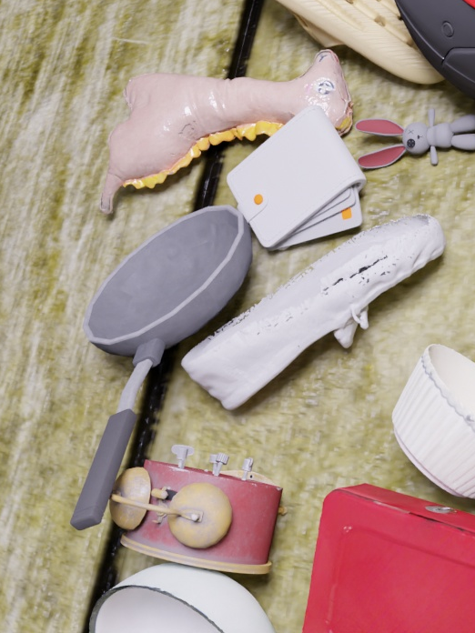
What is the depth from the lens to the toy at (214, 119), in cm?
83.8
